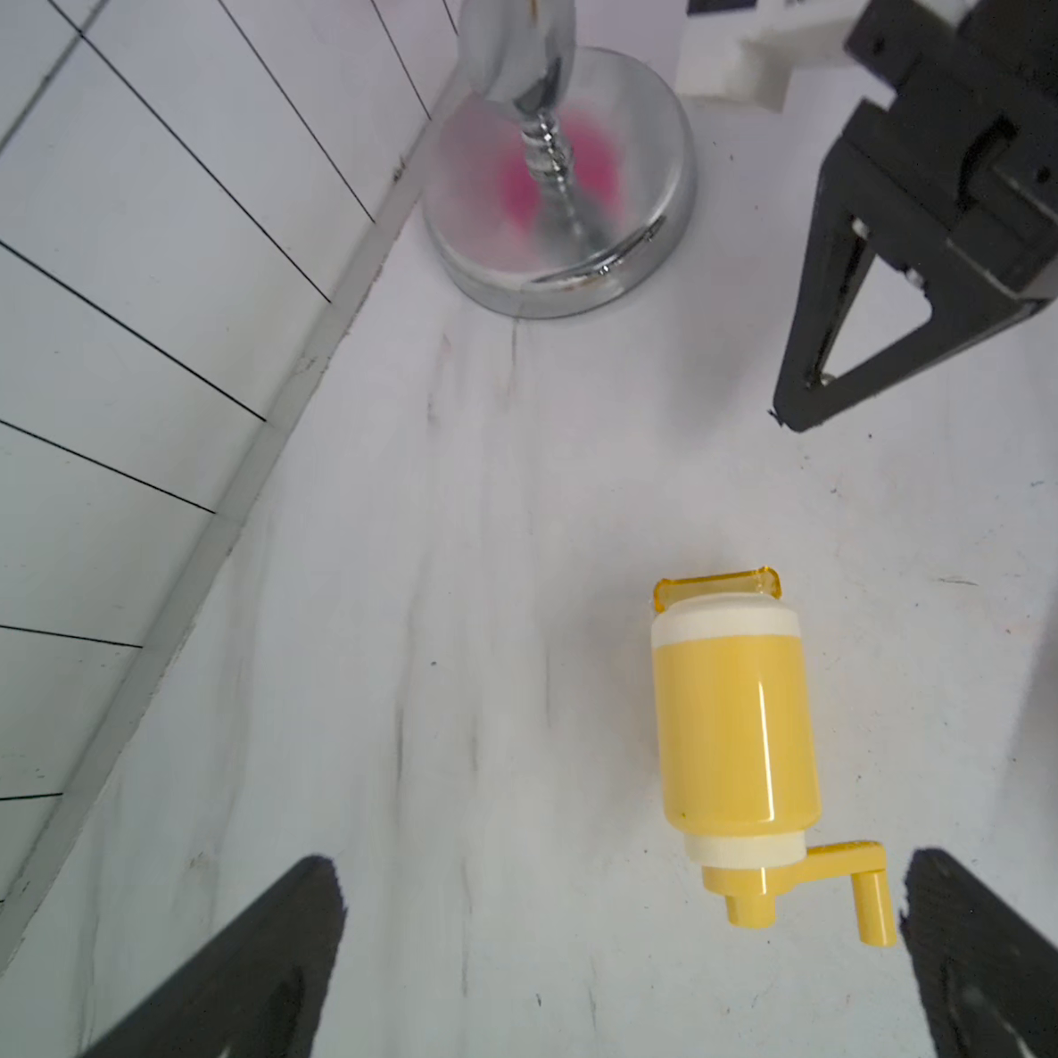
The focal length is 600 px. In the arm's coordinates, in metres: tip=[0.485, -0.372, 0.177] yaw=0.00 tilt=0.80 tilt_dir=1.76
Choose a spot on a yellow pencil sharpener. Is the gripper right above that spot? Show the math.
Yellow pencil sharpener: at (743, 805)
Spot straight below the gripper: (657, 796)
Error right in the picture ≈ 0.029 m
Error up in the picture ≈ 0.004 m
Picture right, in the arm's axes = (cos(yaw), sin(yaw)) = (cos(0.00), sin(0.00)) = (1.000, 0.000)
Picture up, in the arm's axes = (-sin(yaw), cos(yaw)) = (0.000, 1.000)
Move = error right × picture right + error up × picture up = 0.029 × (1.000, 0.000) + 0.004 × (0.000, 1.000) = (0.029, 0.004) m
Target = tip + move = (0.485, -0.372) + (0.029, 0.004) = (0.514, -0.368) m
Distance to move = √(0.029² + 0.004²) = 0.029 m
Lined up (within 0.02 m)? 0.029 ≥ 0.02, so no
